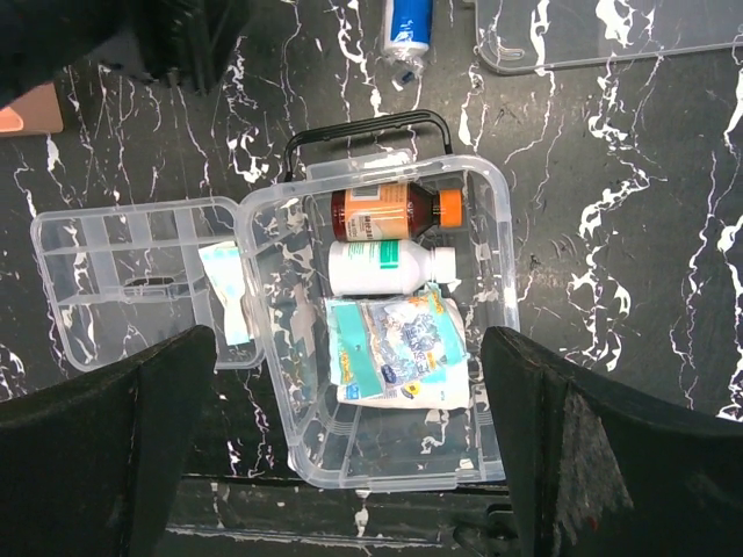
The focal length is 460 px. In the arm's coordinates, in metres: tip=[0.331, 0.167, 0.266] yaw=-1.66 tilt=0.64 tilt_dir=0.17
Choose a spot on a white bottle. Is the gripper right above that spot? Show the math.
White bottle: pixel (390, 266)
Going straight down, the gripper lands at: (405, 234)
Error right in the image ≈ -0.010 m
Error up in the image ≈ -0.025 m
Image right, in the arm's axes = (cos(yaw), sin(yaw)) = (cos(-1.66), sin(-1.66)) = (-0.089, -0.996)
Image up, in the arm's axes = (-sin(yaw), cos(yaw)) = (0.996, -0.089)
Move = error right * image right + error up * image up = -0.010 * (-0.089, -0.996) + (-0.025) * (0.996, -0.089) = (-0.024, 0.012) m
Goal = tip + move = (0.331, 0.167) + (-0.024, 0.012) = (0.307, 0.179) m
Length of the move = sqrt((-0.024)^2 + 0.012^2) = 0.027 m
Lined up (within 0.02 m)? 0.027 >= 0.02, so no
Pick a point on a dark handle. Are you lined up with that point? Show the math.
Dark handle: pixel (416, 116)
Going straight down, the gripper lands at: (405, 234)
Error right in the image ≈ 0.003 m
Error up in the image ≈ 0.089 m
Image right, in the arm's axes = (cos(yaw), sin(yaw)) = (cos(-1.66), sin(-1.66)) = (-0.089, -0.996)
Image up, in the arm's axes = (-sin(yaw), cos(yaw)) = (0.996, -0.089)
Move = error right * image right + error up * image up = 0.003 * (-0.089, -0.996) + 0.089 * (0.996, -0.089) = (0.088, -0.011) m
Goal = tip + move = (0.331, 0.167) + (0.088, -0.011) = (0.419, 0.156) m
Length of the move = sqrt(0.088^2 + (-0.011)^2) = 0.089 m
Lined up (within 0.02 m)? 0.089 >= 0.02, so no
